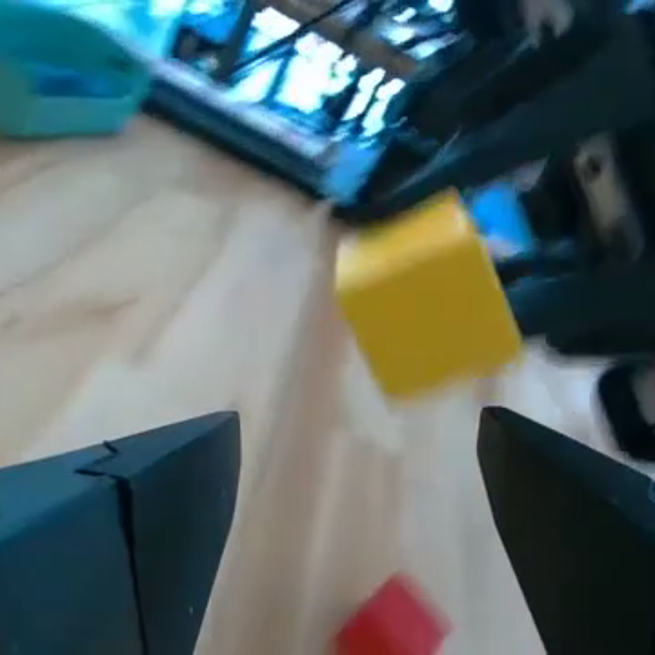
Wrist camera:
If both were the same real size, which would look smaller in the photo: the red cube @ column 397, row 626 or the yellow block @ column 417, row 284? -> The red cube
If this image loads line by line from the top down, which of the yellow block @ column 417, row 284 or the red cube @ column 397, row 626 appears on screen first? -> The yellow block
